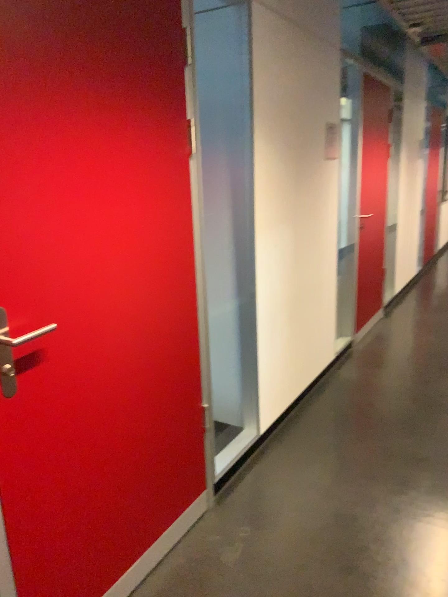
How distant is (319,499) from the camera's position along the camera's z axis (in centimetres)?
222

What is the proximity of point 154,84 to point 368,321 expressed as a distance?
11.3ft

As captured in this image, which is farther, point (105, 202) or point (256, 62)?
point (256, 62)

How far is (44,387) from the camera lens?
135 cm

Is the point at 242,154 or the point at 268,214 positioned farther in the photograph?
the point at 268,214

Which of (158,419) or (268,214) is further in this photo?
(268,214)

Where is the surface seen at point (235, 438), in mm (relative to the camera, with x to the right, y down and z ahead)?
(67, 777, 2648)

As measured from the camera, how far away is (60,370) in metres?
1.39

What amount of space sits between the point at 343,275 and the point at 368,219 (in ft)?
2.56

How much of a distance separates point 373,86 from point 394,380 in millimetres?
2259

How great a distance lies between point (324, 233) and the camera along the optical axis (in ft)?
10.5

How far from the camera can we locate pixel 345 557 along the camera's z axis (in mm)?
1884

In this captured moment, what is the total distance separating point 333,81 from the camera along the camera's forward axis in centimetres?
310

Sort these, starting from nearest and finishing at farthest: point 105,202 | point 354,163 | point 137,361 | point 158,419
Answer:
1. point 105,202
2. point 137,361
3. point 158,419
4. point 354,163

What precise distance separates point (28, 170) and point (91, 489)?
96 centimetres

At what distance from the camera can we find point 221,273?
2.57 m

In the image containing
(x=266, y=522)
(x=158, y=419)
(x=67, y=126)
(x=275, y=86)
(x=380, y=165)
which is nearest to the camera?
(x=67, y=126)

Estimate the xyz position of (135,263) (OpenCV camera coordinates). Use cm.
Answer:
(-29, -9, 163)

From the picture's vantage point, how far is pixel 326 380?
3477 millimetres

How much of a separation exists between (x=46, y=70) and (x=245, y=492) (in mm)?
1887

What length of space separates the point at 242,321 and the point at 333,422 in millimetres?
892

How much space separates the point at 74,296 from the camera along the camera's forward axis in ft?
4.63

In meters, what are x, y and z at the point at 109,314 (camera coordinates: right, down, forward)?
(-0.35, 0.07, 1.54)
